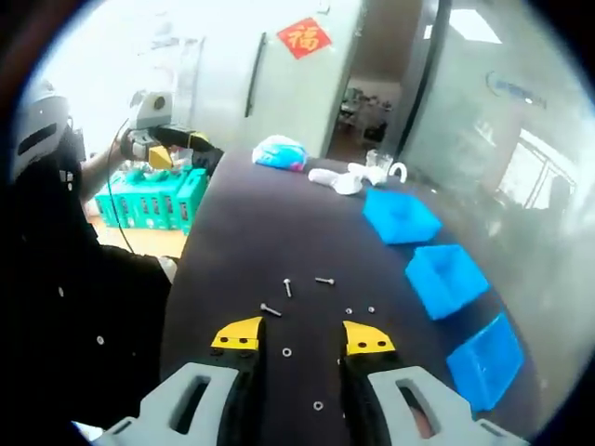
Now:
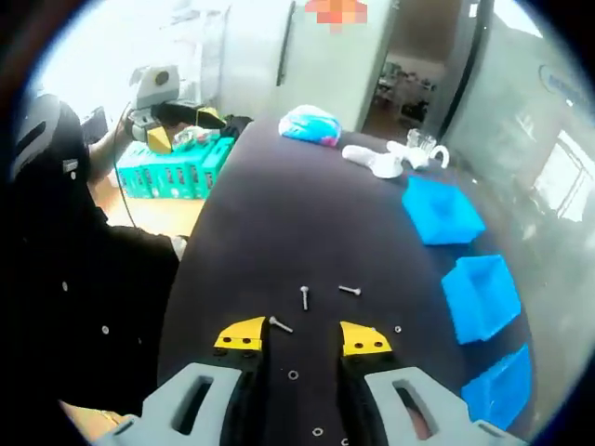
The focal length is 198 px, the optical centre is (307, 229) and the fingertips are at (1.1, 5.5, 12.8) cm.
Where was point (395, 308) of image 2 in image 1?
[367, 293]
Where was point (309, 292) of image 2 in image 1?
[291, 283]
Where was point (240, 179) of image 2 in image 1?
[222, 202]
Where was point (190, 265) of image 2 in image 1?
[184, 274]
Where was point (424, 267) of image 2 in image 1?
[388, 262]
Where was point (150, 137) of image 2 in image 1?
[151, 154]
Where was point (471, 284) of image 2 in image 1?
[434, 270]
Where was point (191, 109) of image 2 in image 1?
[184, 133]
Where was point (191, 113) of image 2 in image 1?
[184, 137]
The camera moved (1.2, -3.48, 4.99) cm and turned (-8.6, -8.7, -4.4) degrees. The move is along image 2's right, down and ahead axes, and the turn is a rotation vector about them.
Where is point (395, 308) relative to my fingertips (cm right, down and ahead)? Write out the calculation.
In image 1: (367, 293)
Lens distortion: too large to triangulate
Depth: about 20.7 cm
Right of the camera: about 10.6 cm
Down from the camera: about 9.5 cm
Offset = (right, down, depth) - fingertips = (10.6, 9.5, 20.7) - (1.1, 5.5, 12.8) = (9.5, 4.0, 7.9) cm
Between the fingers? no
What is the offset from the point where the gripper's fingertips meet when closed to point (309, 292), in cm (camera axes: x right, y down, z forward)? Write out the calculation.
In image 1: (291, 283)
Lens distortion: small
Without the rotation = (291, 283) rotated by (8.6, 8.7, 4.4) degrees = (318, 252)
Disparity in y = 252 - 292 = -40 px
Pixels from centre = 252 - 229 = 23 px
Depth = (focal length * move down - pixels from centre * move ahead) / disparity = (198 * (-3.48) - 23 * 4.99) / (-40) = (-689.04 - 114.77) / (-40) = -803.81 / (-40) = 20.1 cm
Right of the camera: about 0.2 cm
Down from the camera: about 6.7 cm
Offset = (right, down, depth) - fingertips = (0.2, 6.7, 20.1) - (1.1, 5.5, 12.8) = (-0.9, 1.2, 7.3) cm
Between the fingers? no
